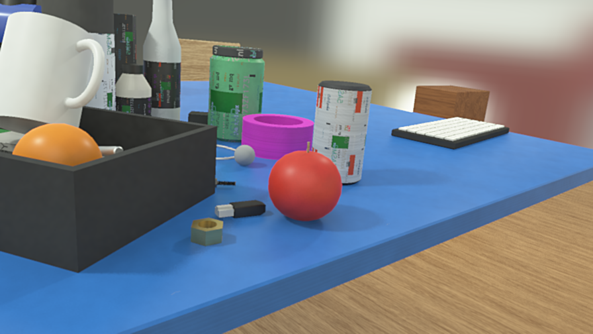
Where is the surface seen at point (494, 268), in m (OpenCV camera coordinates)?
(0.874, 0.445, 2.068)

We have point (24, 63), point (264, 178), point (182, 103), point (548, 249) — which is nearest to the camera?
point (24, 63)

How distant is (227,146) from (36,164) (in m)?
0.41

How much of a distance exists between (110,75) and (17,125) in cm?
19.8

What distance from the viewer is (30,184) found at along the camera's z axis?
1.070ft

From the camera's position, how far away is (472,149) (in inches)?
33.79

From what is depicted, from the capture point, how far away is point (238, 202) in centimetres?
46.0

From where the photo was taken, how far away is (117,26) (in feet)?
2.33

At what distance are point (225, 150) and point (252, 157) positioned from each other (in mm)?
94

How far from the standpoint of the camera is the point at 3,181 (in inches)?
13.15

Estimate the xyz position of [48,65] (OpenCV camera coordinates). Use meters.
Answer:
(-0.237, -0.097, 0.449)

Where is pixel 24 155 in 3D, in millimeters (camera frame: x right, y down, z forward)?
(-213, -9, 367)

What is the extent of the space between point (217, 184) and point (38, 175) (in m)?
0.23

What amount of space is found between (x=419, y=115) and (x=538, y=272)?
126.9 cm

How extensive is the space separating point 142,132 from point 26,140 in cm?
15.3

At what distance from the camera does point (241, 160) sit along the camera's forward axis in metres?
0.61

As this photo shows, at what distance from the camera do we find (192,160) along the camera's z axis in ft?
1.50

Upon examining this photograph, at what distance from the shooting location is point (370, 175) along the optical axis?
0.64 m

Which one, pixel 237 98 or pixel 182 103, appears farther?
pixel 182 103

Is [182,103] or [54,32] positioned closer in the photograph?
[54,32]

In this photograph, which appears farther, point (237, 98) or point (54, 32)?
point (237, 98)

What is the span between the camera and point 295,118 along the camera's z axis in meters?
0.74

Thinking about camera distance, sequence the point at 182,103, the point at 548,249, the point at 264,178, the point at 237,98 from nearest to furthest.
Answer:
the point at 264,178 < the point at 237,98 < the point at 182,103 < the point at 548,249
